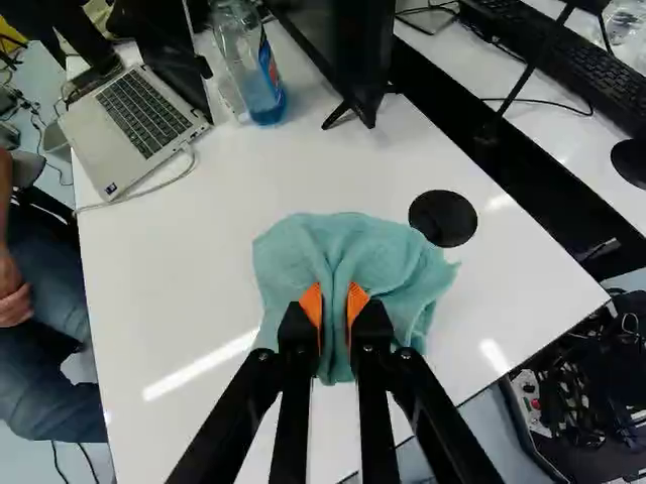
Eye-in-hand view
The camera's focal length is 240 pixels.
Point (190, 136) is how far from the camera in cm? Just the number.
42.0

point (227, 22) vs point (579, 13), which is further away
point (579, 13)

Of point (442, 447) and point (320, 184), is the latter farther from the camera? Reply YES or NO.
YES

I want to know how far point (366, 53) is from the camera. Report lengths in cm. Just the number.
27.4

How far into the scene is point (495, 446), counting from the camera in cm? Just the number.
81.1

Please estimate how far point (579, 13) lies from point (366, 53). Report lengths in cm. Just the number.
54.0

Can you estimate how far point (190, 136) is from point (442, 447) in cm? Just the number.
52.0

